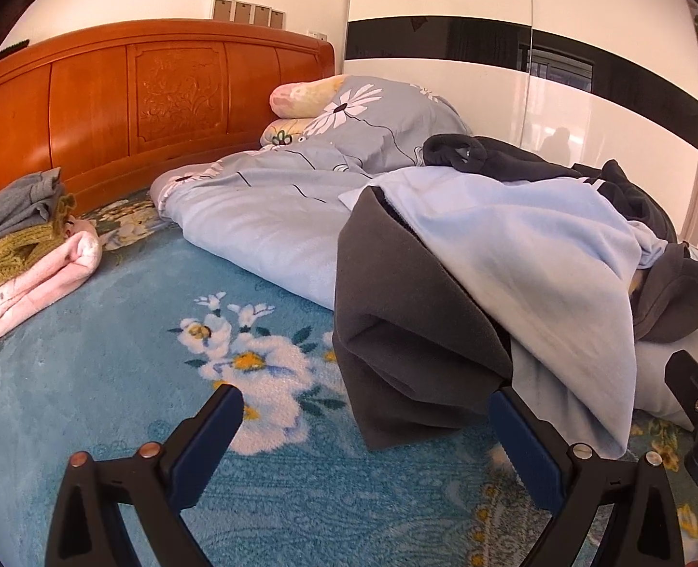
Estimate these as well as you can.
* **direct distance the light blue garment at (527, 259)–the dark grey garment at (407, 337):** 7.8cm.
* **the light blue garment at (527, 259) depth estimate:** 13.8cm.
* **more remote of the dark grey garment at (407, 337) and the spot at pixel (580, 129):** The spot at pixel (580, 129).
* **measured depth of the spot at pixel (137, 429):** 14.7cm.
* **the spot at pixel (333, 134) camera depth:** 71.3cm.
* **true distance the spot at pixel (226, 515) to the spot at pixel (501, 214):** 23.2cm.
